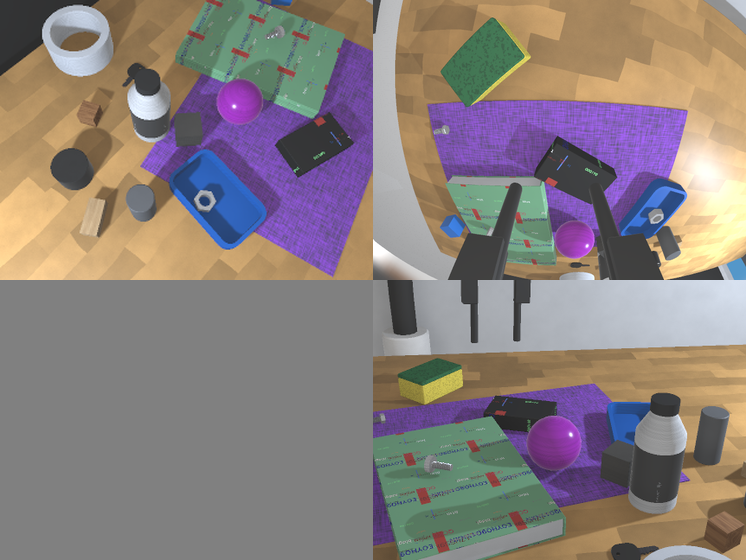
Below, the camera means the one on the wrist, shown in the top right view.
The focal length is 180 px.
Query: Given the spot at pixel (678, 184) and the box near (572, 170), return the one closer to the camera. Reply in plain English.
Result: Between the spot at pixel (678, 184) and the box near (572, 170), the one closer to the camera is the box near (572, 170).
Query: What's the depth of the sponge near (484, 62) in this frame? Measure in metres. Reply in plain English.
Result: In camera coordinates, the sponge near (484, 62) has a depth of 0.162 metres.
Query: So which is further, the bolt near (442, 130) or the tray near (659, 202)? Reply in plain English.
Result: Out of the bolt near (442, 130) and the tray near (659, 202), the one further from the camera is the tray.
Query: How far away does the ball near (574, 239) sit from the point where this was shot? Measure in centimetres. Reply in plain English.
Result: The camera sees the ball near (574, 239) at a depth of 24.5 centimetres.
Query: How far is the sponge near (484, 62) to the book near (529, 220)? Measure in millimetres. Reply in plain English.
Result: The distance separating the sponge near (484, 62) and the book near (529, 220) is roughly 235 millimetres.
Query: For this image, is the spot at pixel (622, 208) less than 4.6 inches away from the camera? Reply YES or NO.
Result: NO
